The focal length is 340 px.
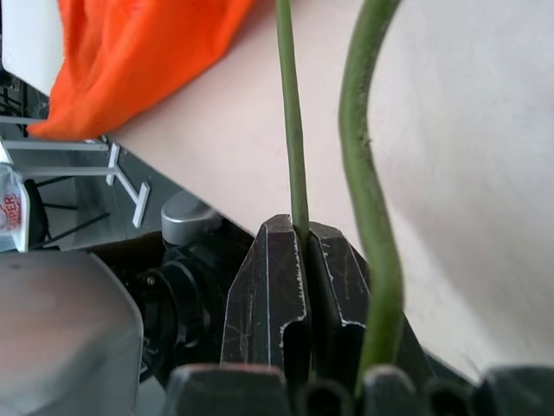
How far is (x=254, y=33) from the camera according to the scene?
0.189 m

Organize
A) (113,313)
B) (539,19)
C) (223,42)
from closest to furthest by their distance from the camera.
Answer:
(539,19) < (223,42) < (113,313)

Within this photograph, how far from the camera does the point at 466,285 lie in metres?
0.130

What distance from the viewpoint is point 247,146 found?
20.8cm

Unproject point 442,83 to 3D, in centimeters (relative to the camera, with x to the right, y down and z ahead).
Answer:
(6.6, -4.8, 13.1)

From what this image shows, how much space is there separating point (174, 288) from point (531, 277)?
299mm

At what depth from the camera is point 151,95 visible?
0.243 metres

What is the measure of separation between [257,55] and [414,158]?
0.106m

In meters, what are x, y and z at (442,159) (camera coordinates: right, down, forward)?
(0.067, -0.019, 0.133)

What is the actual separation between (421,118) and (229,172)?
122mm

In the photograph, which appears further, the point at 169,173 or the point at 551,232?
the point at 169,173

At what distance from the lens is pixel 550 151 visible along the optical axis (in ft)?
0.365

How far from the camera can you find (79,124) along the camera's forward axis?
10.55 inches

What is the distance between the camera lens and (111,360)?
26.8 centimetres

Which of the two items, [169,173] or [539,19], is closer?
[539,19]

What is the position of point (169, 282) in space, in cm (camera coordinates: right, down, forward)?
(-10.5, 7.6, 34.6)

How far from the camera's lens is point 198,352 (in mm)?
360

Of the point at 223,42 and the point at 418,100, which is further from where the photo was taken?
the point at 223,42

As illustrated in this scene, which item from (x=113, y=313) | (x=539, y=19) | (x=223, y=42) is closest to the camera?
(x=539, y=19)

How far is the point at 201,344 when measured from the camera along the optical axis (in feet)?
1.173

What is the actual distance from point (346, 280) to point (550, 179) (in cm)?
9.4

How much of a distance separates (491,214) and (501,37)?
0.062 m

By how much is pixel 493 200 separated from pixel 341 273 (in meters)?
0.090
